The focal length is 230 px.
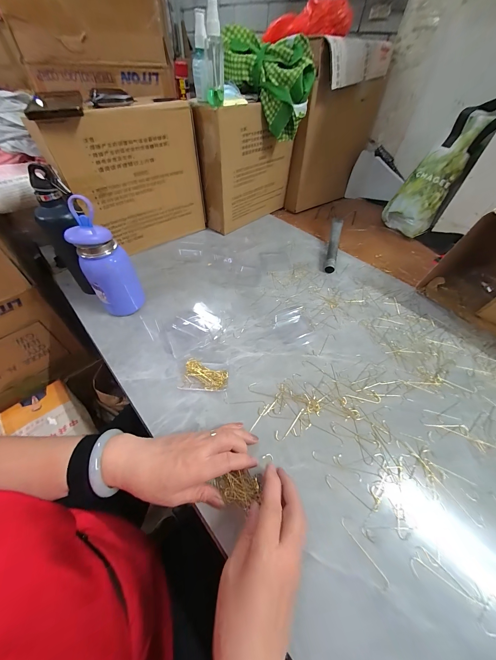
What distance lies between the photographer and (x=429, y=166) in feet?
2.012

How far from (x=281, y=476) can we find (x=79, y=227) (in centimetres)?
43.0

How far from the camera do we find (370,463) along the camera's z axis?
0.318m

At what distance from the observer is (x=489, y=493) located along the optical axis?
11.97 inches

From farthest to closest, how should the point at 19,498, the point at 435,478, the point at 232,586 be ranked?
the point at 435,478
the point at 19,498
the point at 232,586

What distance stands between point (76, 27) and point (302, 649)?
1060 mm

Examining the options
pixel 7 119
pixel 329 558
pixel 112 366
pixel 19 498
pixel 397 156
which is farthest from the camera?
pixel 397 156

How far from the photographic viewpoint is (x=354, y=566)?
257mm

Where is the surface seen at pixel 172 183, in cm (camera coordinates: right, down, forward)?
(-18.0, -35.3, 54.6)

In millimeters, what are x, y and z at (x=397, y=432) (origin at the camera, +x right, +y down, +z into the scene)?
(214, 145, 342)

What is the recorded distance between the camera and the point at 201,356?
0.407m

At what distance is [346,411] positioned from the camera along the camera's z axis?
1.176 ft

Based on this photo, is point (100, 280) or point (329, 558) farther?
point (100, 280)

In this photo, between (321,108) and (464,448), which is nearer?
(464,448)

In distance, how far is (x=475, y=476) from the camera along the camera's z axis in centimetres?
31.4

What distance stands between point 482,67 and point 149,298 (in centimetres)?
98.7

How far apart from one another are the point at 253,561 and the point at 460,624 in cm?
21.7

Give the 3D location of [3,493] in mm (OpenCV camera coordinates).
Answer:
(-228, 152, 229)

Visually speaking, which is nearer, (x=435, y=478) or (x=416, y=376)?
(x=435, y=478)

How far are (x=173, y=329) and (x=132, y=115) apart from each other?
410 mm

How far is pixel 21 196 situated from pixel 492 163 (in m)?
1.016

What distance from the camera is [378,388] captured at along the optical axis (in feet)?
1.262

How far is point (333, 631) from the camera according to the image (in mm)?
233
